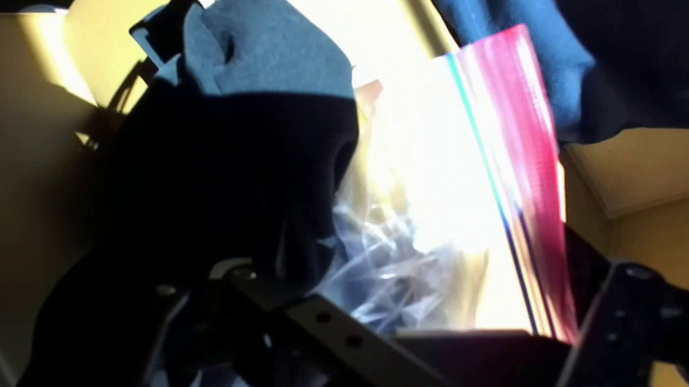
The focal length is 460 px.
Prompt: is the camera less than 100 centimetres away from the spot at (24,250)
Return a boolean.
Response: true

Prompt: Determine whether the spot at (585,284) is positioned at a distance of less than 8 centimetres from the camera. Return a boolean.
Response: false

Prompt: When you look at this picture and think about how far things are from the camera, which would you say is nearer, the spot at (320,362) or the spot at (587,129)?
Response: the spot at (320,362)

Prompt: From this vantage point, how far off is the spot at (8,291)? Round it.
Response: 53 centimetres

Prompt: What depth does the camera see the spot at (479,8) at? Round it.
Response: 29 centimetres

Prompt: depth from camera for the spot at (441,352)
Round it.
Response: 9 centimetres

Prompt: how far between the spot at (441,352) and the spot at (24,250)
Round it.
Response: 62 centimetres

